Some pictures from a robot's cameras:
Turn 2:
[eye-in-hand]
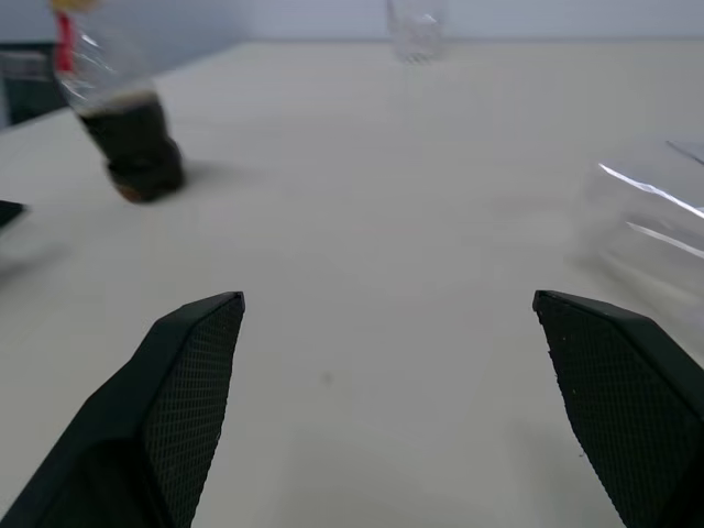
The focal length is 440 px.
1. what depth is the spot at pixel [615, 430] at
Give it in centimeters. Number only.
7.3
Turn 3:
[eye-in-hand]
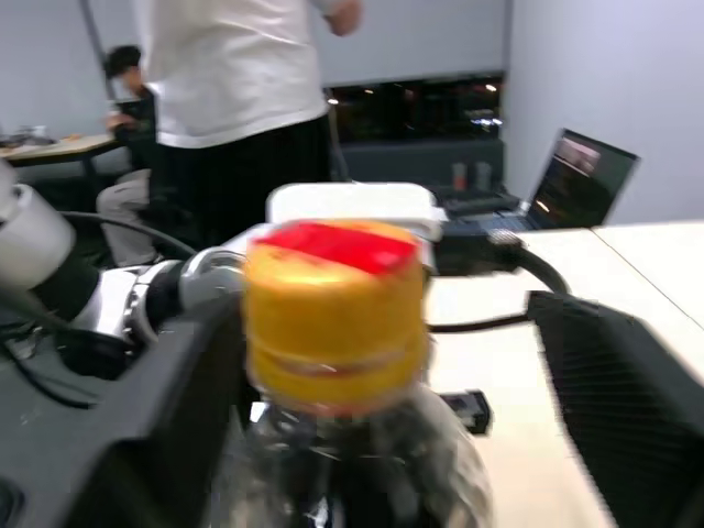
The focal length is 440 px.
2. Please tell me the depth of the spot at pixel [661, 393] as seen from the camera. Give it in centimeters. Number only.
6.2
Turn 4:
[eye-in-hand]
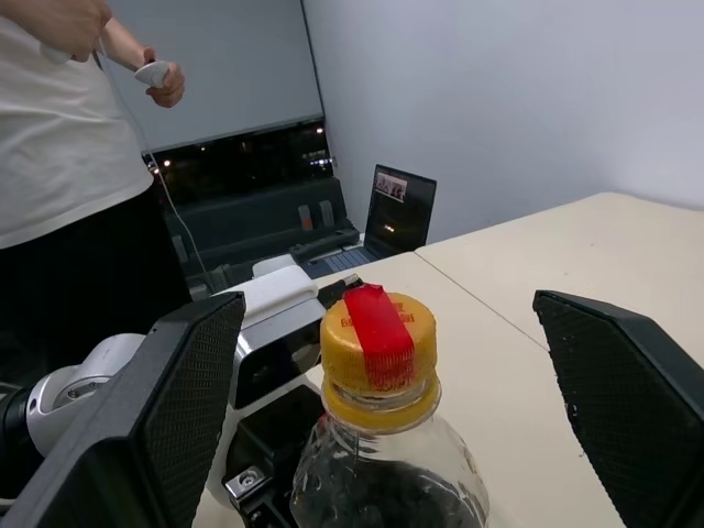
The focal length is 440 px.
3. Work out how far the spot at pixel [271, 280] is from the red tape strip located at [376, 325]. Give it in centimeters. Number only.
7.8
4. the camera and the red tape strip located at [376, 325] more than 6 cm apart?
Yes
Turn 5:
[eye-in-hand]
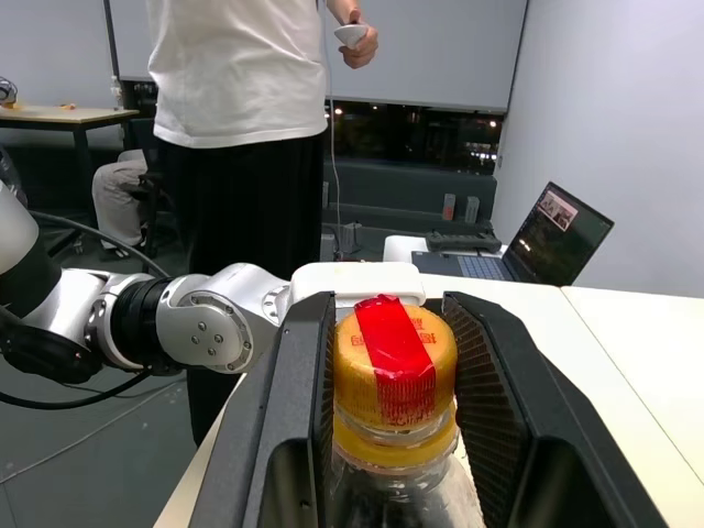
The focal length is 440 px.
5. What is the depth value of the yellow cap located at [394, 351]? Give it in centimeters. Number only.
8.3
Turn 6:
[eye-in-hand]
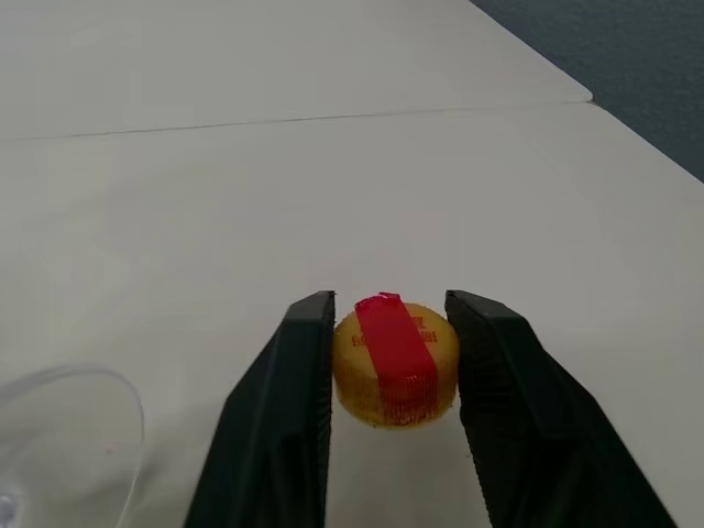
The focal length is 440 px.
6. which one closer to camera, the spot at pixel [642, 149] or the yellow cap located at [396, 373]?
yellow cap located at [396, 373]
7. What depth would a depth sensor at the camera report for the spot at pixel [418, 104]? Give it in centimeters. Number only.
27.7
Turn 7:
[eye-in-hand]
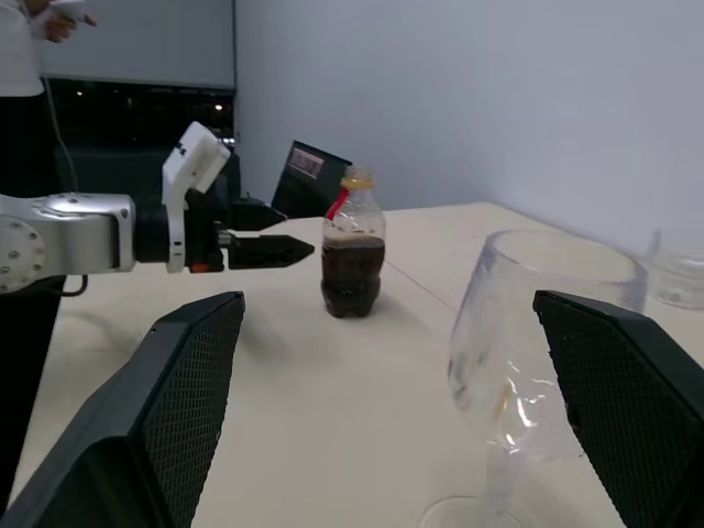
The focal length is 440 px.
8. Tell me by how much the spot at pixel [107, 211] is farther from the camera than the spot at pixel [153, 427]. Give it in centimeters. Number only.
25.9
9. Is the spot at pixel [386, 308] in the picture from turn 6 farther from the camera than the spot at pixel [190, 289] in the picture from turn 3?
No
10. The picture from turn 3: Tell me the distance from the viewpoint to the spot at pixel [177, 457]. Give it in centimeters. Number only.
6.0
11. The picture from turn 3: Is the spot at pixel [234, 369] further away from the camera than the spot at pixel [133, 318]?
No
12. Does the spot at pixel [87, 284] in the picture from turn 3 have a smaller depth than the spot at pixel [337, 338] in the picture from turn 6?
No
